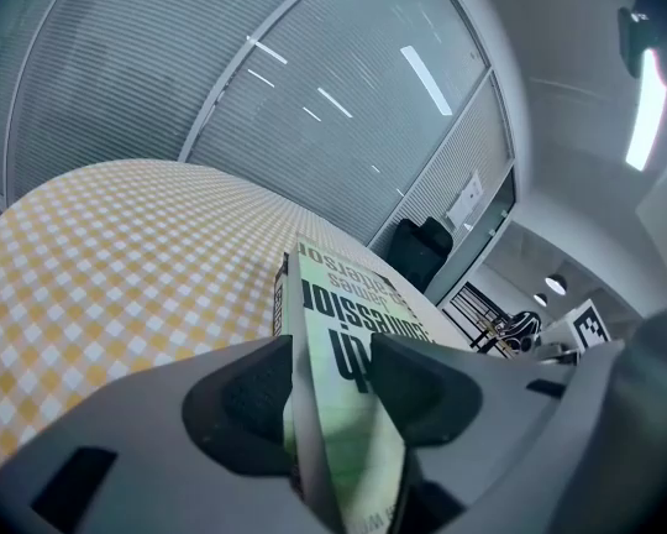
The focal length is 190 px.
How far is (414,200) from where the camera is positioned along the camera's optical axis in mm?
1127

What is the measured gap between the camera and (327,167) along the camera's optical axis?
0.791 m

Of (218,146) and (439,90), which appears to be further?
(439,90)

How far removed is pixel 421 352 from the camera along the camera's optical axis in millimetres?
70

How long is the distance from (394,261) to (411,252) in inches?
5.23

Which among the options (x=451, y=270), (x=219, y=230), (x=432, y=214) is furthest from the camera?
(x=451, y=270)

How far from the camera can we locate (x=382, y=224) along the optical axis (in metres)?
1.141

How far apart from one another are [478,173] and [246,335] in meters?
1.891

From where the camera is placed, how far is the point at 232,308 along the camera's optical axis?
159 mm

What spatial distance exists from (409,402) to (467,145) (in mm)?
1620

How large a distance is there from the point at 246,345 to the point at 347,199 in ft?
3.120

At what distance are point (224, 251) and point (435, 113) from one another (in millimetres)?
1269

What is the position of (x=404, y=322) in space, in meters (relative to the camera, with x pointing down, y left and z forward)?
(0.051, -0.065, 0.165)

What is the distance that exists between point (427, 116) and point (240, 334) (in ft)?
4.152

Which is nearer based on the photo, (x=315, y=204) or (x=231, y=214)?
(x=231, y=214)

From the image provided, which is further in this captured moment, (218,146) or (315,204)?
(315,204)

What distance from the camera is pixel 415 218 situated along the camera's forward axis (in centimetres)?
122.4

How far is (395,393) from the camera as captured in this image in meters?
0.076

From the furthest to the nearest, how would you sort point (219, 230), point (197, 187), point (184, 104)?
point (184, 104), point (197, 187), point (219, 230)

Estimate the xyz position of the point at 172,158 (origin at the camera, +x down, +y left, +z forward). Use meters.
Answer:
(-0.401, 0.619, 0.503)

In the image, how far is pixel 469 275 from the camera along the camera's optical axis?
2.352 m

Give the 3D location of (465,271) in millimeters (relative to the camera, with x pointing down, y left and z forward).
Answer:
(94, -1855, 2365)

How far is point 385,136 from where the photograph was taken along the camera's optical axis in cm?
79.6
